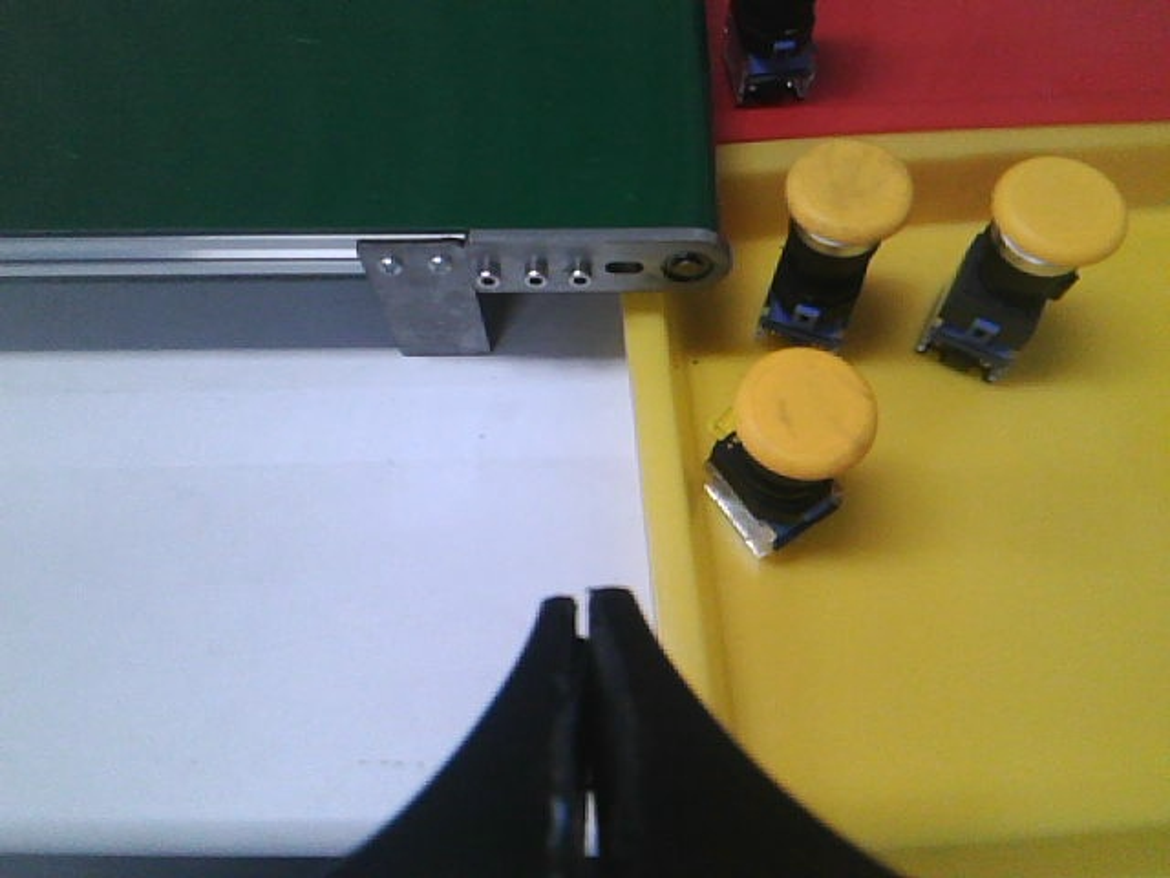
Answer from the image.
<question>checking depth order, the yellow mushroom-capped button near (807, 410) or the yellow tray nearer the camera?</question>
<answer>yellow mushroom-capped button</answer>
